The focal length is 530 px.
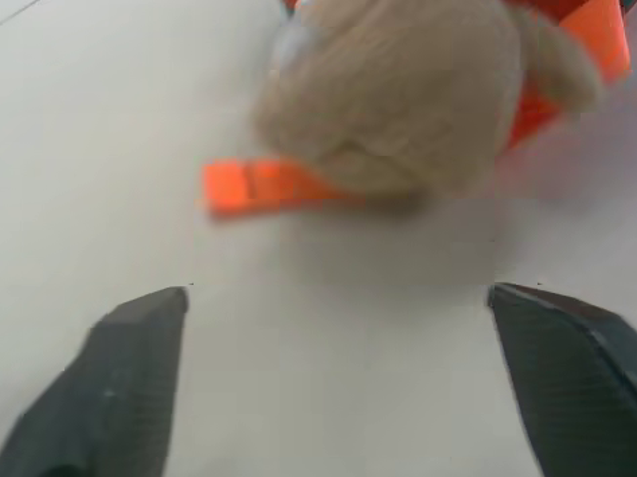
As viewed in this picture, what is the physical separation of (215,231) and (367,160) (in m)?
0.069

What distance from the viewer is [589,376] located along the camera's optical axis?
0.072 m

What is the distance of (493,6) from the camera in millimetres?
135

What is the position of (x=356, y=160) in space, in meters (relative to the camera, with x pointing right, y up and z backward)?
(0.010, 0.020, -0.140)

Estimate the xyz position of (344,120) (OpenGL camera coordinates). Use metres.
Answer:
(0.006, 0.029, -0.132)

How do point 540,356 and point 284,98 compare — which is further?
point 284,98

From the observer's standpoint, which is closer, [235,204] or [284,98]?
[284,98]

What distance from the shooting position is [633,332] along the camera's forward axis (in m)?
0.074

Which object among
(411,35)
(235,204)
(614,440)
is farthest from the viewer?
(235,204)

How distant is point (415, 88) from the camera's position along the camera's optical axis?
0.429 feet

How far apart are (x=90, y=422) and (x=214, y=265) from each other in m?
0.118

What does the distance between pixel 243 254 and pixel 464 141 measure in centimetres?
7.9

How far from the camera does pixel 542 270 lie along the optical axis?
0.168 m

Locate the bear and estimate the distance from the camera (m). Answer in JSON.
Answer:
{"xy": [401, 90], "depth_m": 0.131}

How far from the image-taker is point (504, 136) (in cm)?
14.5

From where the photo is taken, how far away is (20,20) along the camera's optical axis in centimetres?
30.1

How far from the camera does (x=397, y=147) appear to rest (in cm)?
13.7
